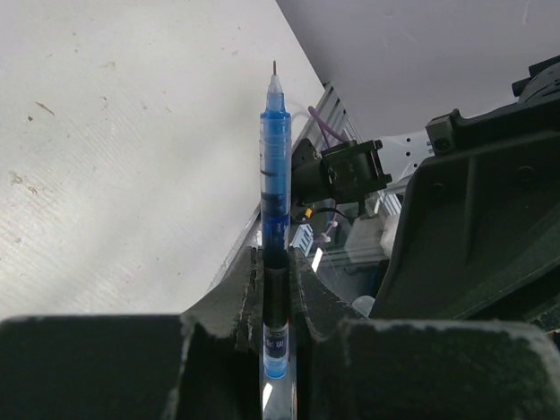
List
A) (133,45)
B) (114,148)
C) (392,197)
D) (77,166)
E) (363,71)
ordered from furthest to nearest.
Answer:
(392,197) → (363,71) → (133,45) → (114,148) → (77,166)

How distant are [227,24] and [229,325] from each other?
0.534m

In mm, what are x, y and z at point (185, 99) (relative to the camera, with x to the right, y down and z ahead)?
(-113, -132, 419)

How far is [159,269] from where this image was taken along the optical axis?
349 millimetres

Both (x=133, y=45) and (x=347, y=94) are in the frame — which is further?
(x=347, y=94)

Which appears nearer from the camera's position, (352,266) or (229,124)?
(229,124)

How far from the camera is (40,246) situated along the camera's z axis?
0.271m

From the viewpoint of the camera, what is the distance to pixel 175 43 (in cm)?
42.3

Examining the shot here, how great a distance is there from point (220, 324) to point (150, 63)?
0.393 metres

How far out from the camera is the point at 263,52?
1.874ft

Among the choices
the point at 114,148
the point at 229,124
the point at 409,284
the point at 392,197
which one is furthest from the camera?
the point at 392,197

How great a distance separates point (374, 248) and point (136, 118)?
0.582 meters

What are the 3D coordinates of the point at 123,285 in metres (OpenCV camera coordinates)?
(-0.143, 0.068, 0.316)

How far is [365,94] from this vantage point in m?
0.744

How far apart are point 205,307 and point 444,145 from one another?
12.1cm

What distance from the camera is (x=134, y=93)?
0.365m

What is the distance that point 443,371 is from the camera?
0.100 ft

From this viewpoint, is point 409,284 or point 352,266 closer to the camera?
point 409,284

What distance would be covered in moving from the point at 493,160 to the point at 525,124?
0.022 m

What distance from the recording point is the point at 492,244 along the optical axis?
107 mm

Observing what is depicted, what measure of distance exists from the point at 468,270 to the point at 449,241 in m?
0.016

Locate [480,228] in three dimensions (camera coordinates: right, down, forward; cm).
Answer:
(6.6, 0.6, 11.5)

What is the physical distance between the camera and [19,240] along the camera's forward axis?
26.1 cm
